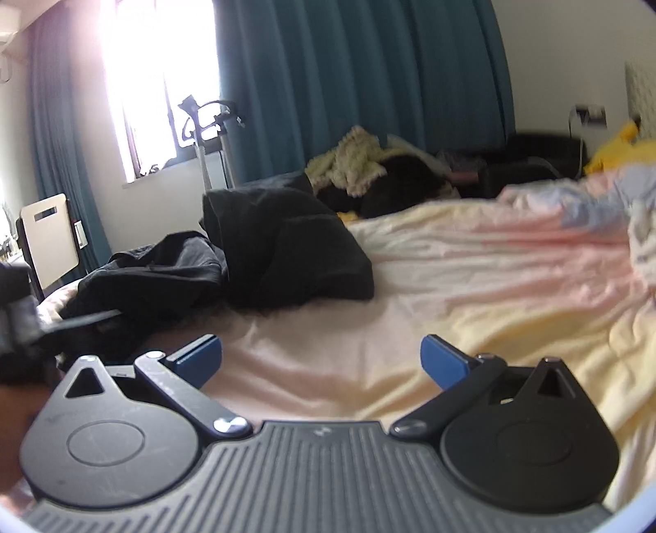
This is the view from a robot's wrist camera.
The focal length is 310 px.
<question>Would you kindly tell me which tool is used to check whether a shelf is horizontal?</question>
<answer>A spirit level.</answer>
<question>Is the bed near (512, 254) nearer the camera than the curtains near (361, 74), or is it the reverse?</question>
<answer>the bed</answer>
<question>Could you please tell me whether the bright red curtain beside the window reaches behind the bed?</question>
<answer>The curtain beside the window is actually teal-blue rather than bright red, and it does hang behind the bed.</answer>
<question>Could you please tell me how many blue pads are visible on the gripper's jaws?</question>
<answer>There are two blue pads visible, one on each jaw.</answer>
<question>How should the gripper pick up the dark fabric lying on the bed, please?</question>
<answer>Pinch a raised fold and lift slowly.</answer>
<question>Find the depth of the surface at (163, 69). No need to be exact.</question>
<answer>4 ft</answer>
